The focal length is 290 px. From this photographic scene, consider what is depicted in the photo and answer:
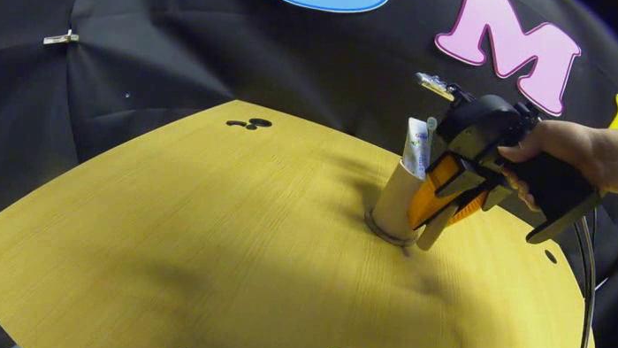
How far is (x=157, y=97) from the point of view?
649 mm

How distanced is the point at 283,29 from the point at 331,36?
0.113 meters

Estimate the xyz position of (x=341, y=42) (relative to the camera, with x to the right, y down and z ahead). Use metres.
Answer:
(0.086, -0.344, 0.586)

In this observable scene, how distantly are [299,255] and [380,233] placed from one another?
0.440 ft

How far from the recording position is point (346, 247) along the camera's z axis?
331 millimetres

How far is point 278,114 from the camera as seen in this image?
72.8cm

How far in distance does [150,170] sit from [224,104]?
40.5 centimetres

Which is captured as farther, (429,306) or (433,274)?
(433,274)

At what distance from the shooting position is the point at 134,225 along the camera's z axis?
0.858ft

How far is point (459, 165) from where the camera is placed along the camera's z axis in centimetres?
25.2

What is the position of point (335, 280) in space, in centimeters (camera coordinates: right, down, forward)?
(3.1, 12.4, 27.7)

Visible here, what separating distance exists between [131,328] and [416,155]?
37.5 centimetres

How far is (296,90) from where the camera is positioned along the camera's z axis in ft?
2.276

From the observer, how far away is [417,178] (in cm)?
33.5

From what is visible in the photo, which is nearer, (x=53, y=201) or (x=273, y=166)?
(x=53, y=201)

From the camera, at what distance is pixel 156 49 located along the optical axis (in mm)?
594

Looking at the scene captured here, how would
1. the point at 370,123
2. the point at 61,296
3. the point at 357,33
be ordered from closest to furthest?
the point at 61,296, the point at 357,33, the point at 370,123

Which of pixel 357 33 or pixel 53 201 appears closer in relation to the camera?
pixel 53 201

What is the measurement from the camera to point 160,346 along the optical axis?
15.4cm

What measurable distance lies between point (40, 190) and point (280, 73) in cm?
58.8

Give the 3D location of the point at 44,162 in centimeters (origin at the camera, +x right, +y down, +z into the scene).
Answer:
(-64.9, -8.3, 48.7)

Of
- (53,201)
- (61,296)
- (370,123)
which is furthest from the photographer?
(370,123)

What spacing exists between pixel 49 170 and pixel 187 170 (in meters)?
0.490
